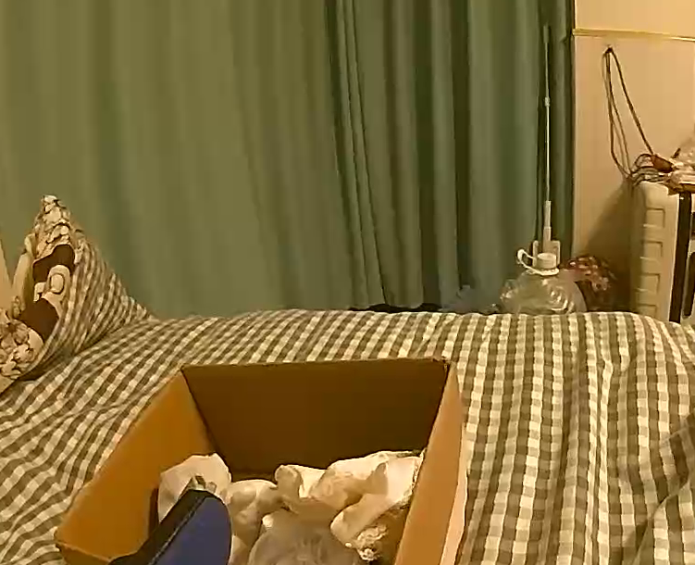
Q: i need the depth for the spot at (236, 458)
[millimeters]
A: roughly 466 mm
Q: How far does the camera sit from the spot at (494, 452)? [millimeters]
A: roughly 428 mm
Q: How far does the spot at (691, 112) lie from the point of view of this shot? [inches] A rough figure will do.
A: roughly 69 in
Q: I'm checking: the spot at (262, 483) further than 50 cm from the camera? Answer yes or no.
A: no
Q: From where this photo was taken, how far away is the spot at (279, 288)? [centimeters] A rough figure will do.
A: roughly 185 cm
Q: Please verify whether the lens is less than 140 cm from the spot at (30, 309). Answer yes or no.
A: yes
